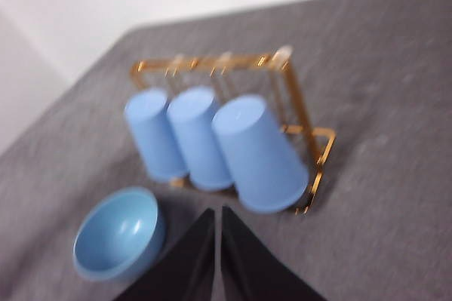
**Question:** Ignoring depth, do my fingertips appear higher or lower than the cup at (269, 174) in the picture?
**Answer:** In the picture, the fingertips appear lower than the cup at (269, 174).

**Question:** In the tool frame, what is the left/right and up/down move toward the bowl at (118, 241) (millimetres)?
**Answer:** It's 134 mm to the left and 229 mm down.

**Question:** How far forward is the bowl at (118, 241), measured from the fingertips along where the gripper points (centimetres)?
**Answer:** Approx. 28.1 cm.

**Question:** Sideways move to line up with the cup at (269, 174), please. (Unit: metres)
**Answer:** That's 0.053 m to the right.

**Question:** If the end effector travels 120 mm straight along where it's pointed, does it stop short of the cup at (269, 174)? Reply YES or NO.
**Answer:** YES

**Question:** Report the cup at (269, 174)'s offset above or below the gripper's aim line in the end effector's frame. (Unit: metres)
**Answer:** The up/down offset of the cup at (269, 174) from the tool axis, in the gripper frame, is 0.085 m down.

